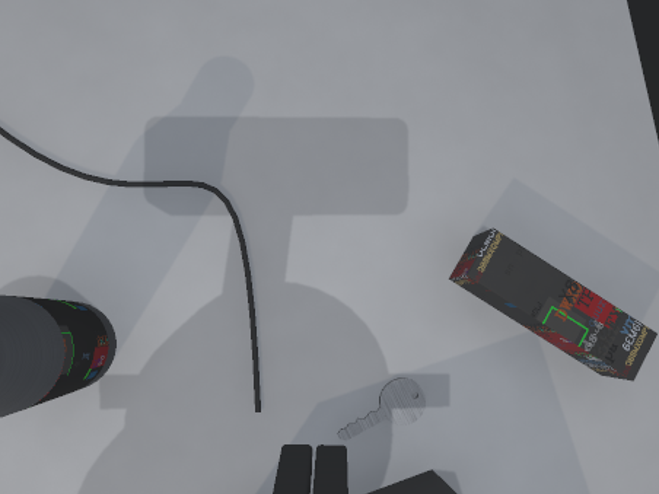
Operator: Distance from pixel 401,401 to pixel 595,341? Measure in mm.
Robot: About 118 mm
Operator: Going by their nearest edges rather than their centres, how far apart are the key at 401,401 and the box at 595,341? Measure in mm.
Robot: About 66 mm
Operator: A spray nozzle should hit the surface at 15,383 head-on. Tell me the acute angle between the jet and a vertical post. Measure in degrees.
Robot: About 64 deg
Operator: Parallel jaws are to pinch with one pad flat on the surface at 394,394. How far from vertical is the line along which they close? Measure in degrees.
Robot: About 0 deg
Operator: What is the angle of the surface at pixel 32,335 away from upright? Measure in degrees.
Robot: About 26 deg
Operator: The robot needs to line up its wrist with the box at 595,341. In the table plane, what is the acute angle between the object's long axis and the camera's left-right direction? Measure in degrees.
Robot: About 32 deg
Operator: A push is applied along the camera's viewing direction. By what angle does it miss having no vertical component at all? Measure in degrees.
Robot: About 81 deg
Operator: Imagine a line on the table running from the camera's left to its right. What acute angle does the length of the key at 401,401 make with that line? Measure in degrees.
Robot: About 17 deg
